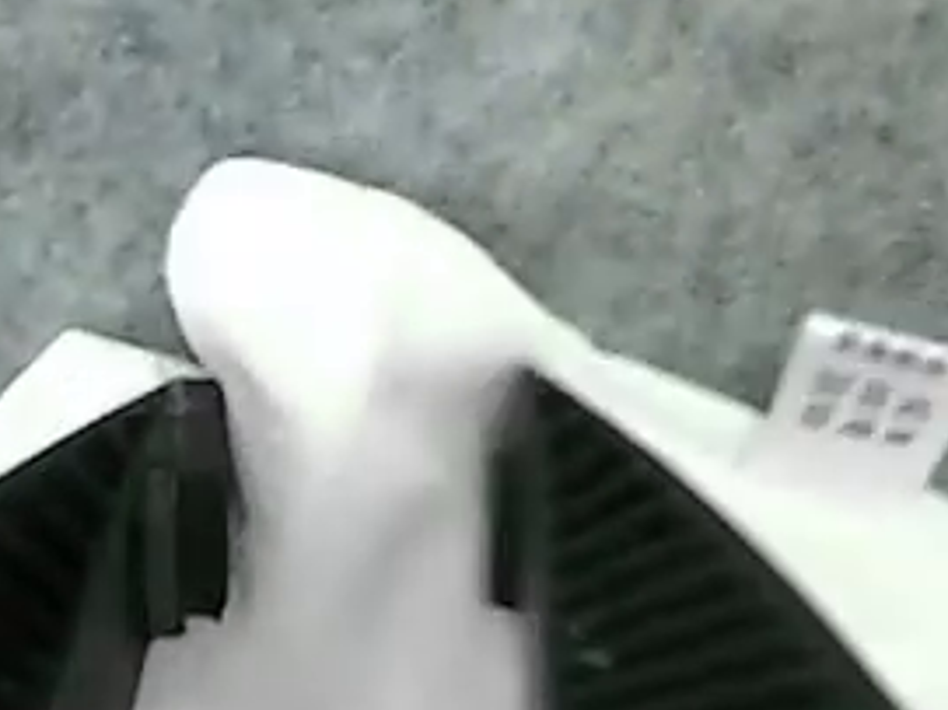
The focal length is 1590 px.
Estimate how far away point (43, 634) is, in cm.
9.8
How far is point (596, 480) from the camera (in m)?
0.11
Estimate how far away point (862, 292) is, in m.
0.13
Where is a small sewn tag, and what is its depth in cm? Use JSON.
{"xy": [872, 393], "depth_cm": 13.4}
